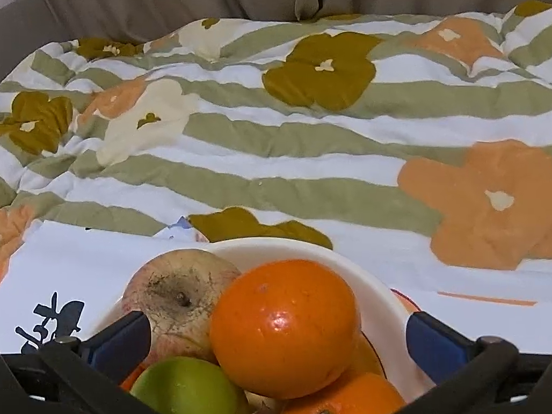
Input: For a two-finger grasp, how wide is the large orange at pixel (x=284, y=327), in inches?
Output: 2.1 in.
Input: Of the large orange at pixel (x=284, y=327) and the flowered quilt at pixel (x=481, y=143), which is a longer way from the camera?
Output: The flowered quilt.
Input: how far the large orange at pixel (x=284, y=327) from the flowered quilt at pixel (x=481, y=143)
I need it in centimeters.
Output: 54.2 cm.
